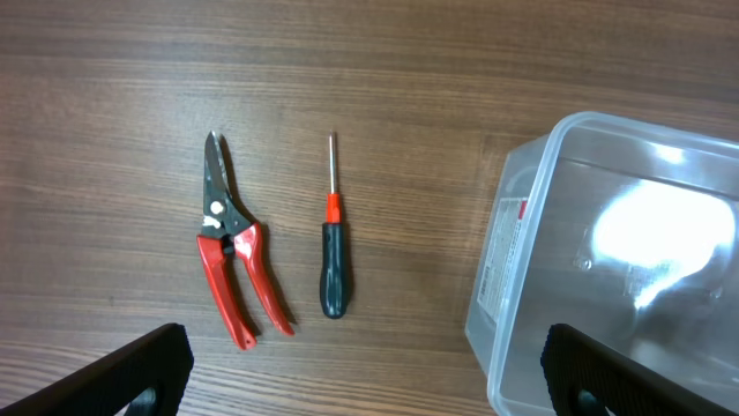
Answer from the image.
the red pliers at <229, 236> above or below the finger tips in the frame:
above
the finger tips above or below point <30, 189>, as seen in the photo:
below
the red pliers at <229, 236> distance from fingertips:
0.231 m
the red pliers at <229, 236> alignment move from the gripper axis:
0.112 m left, 0.078 m down
